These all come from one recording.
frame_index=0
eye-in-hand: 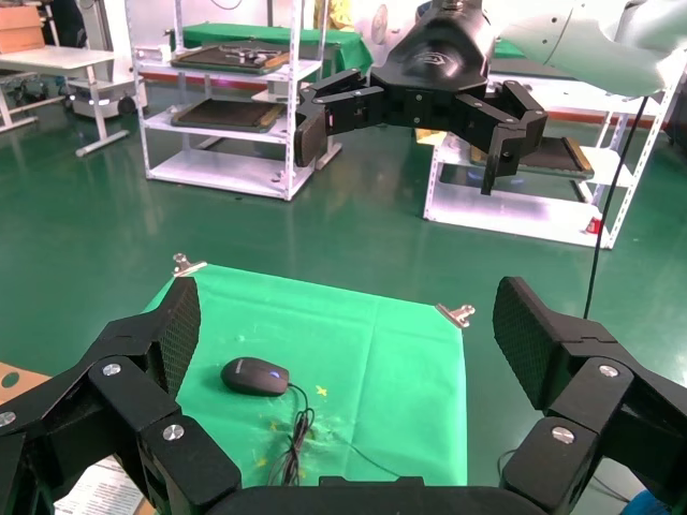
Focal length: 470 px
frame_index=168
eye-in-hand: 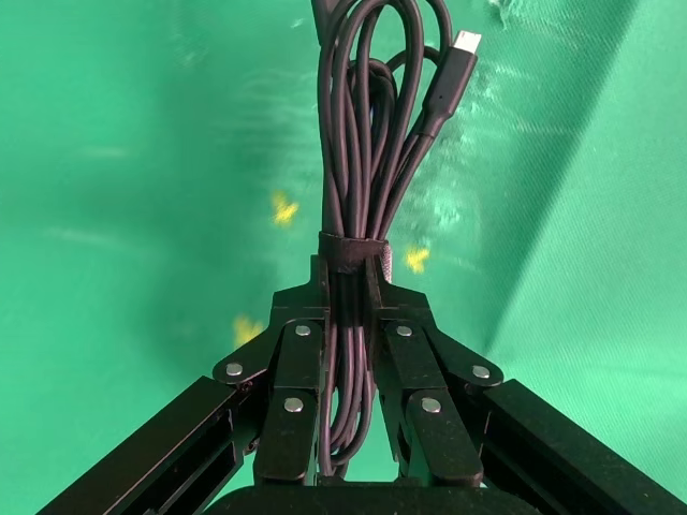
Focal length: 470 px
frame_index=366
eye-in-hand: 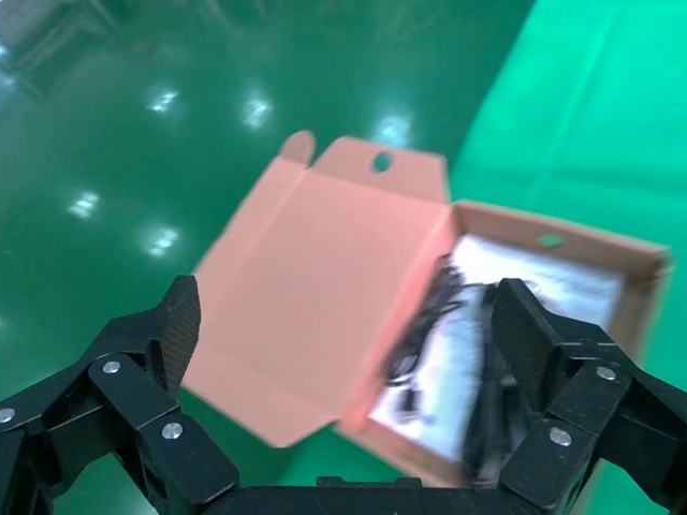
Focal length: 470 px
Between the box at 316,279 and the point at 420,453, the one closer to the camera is the point at 420,453.
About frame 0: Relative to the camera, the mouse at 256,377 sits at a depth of 66 cm.
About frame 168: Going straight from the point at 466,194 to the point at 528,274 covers 5 cm.
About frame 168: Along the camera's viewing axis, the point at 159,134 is 21 cm out.
